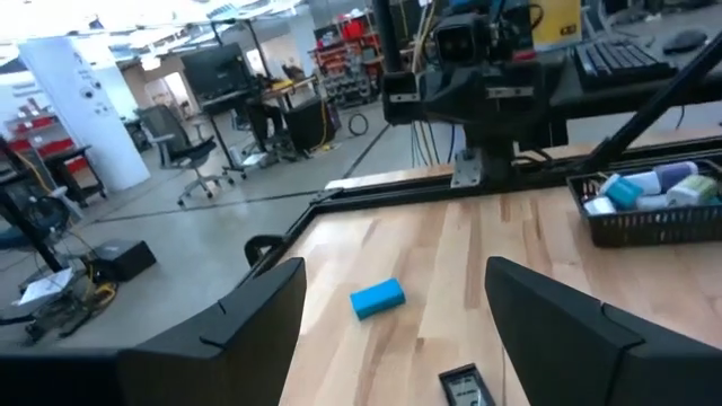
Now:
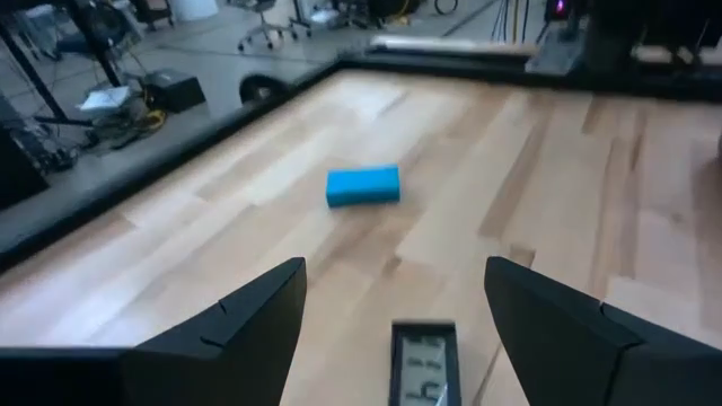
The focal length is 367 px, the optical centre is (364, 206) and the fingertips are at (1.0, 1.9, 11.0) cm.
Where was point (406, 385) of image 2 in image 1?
out of view
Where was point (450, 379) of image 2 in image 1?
[485, 396]
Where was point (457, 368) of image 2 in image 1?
[486, 389]
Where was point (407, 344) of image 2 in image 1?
[452, 386]
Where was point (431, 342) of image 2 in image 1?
[465, 379]
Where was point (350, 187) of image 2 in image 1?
[369, 301]
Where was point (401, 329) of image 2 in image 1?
[445, 379]
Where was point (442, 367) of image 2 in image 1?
[477, 390]
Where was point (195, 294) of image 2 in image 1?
out of view
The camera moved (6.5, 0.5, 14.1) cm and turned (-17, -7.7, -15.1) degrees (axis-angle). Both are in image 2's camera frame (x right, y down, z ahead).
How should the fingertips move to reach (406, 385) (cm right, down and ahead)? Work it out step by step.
Same point in image 1: out of view, so can't triangulate
Depth by eye ≈ 18.2 cm
Right of the camera = (x − centre x) × depth ÷ focal length = (406 − 364) × 18.2 ÷ 367 = 2.1 cm
Down from the camera = (y − centre y) × depth ÷ focal length = (385 − 206) × 18.2 ÷ 367 = 8.9 cm
Offset = (right, down, depth) − fingertips = (2.1, 8.9, 18.2) − (1.0, 1.9, 11.0) = (1.1, 7.0, 7.2) cm
Is that point where the fingertips would close? no
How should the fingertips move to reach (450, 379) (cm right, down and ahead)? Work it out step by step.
Same point in image 1: (485, 396)
Lens distortion: small
With the camera's turn undone = (485, 396) rotated by (17, 7.7, 15.1) degrees = (488, 308)
Shift in y = 308 − 379 = -71 px
Pixels from centre = 308 − 206 = 102 px
Depth = (focal length × move down − pixels from centre × move ahead) ÷ shift = (367 × 0.5 − 102 × 14.1) ÷ (-71) = (183.5 − 1438.2) ÷ (-71) = -1254.7 ÷ (-71) = 17.7 cm
Right of the camera = (x − centre x) × depth ÷ focal length = (450 − 364) × 17.7 ÷ 367 = 4.1 cm
Down from the camera = (y − centre y) × depth ÷ focal length = (379 − 206) × 17.7 ÷ 367 = 8.3 cm
Offset = (right, down, depth) − fingertips = (4.1, 8.3, 17.7) − (1.0, 1.9, 11.0) = (3.1, 6.4, 6.7) cm
Is that point where the fingertips would close? no
